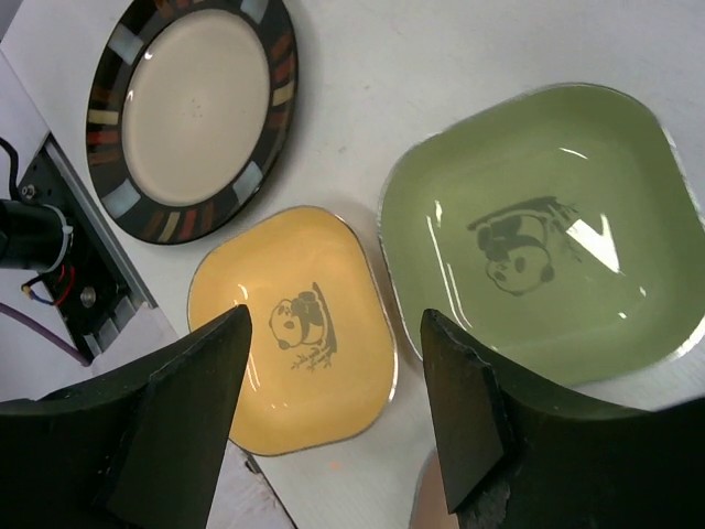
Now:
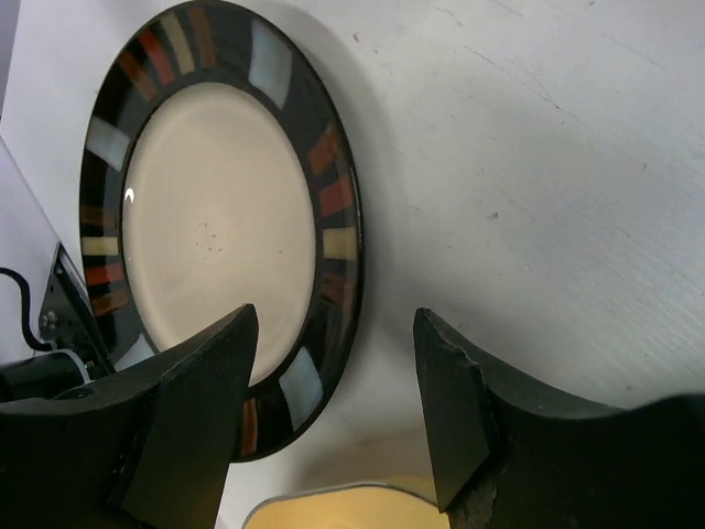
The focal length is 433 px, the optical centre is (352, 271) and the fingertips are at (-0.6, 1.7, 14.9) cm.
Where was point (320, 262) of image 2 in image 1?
[270, 109]
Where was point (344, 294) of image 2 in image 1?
[282, 120]
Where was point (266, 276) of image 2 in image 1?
[231, 128]
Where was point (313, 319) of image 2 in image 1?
[260, 143]
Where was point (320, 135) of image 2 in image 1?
[281, 35]
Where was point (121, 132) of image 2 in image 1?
[139, 39]
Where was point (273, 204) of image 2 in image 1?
[244, 83]
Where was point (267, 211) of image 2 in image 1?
[239, 87]
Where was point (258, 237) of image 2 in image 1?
[230, 104]
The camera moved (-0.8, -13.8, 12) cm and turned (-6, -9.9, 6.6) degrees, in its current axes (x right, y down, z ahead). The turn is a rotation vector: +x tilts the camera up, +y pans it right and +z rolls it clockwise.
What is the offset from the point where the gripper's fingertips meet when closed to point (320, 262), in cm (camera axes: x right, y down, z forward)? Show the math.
In image 1: (270, 109)
Lens distortion: small
Corrected for the turn = (270, 109) rotated by (6, 9.9, -6.6) degrees = (323, 66)
Shift in y = 66 - 262 = -196 px
Pixels from centre = 66 - 271 = -205 px
Depth = (focal length * move down - pixels from centre * move ahead) / shift = (433 * (-13.8) - (-205) * 12) / (-196) = (-5975.4 - (-2460)) / (-196) = -3515.4 / (-196) = 17.9 cm
Right of the camera = (x - centre x) * depth / focal length = (320 - 352) * 17.9 / 433 = -1.3 cm
Down from the camera = (y - centre y) * depth / focal length = (262 - 271) * 17.9 / 433 = -0.4 cm
From the fingertips = (right, down, depth) - fingertips = (-1.3, -0.4, 17.9) - (-0.6, 1.7, 14.9) = (-0.7, -2.1, 3.0) cm
Between the fingers? no
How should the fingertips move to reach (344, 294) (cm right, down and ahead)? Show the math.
In image 1: (282, 120)
Lens distortion: small
Corrected for the turn = (282, 120) rotated by (6, 9.9, -6.6) degrees = (336, 75)
Shift in y = 75 - 294 = -219 px
Pixels from centre = 75 - 271 = -196 px
Depth = (focal length * move down - pixels from centre * move ahead) / shift = (433 * (-13.8) - (-196) * 12) / (-219) = (-5975.4 - (-2352)) / (-219) = -3623.4 / (-219) = 16.5 cm
Right of the camera = (x - centre x) * depth / focal length = (344 - 352) * 16.5 / 433 = -0.3 cm
Down from the camera = (y - centre y) * depth / focal length = (294 - 271) * 16.5 / 433 = 0.9 cm
From the fingertips = (right, down, depth) - fingertips = (-0.3, 0.9, 16.5) - (-0.6, 1.7, 14.9) = (0.3, -0.8, 1.6) cm
Between the fingers? no
